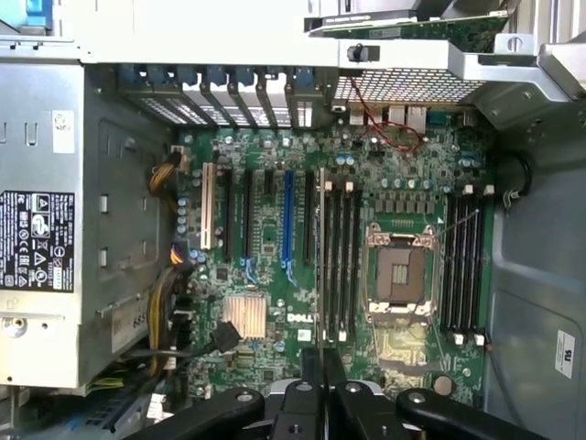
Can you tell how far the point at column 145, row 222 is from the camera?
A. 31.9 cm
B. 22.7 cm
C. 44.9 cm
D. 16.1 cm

A

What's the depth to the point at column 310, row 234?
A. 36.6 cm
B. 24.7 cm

A

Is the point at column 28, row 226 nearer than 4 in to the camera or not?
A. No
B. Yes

A

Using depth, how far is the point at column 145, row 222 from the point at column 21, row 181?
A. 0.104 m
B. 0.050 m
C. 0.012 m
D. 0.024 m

A

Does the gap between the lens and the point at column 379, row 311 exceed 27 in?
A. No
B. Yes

A

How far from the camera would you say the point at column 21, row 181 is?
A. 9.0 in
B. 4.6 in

A

